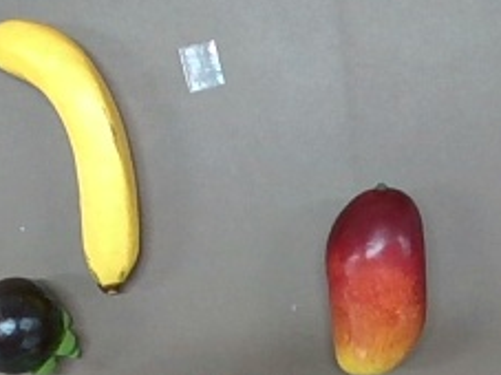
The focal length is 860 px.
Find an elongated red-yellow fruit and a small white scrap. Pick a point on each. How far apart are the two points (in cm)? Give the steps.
Elongated red-yellow fruit: pixel (376, 272), depth ≈ 51.6 cm
Small white scrap: pixel (199, 58), depth ≈ 55.6 cm
Difference across the image ≈ 17.8 cm
Depth difference = 55.6 − 51.6 = 4.0 cm
Total distance = √(difference across the image² + depth difference²) = √(17.8² + 4.0²) = 18.2 cm
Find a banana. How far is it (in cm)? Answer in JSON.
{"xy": [27, 51], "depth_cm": 53.5}
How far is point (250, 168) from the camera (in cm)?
56.6
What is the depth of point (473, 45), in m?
0.55
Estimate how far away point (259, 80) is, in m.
0.56
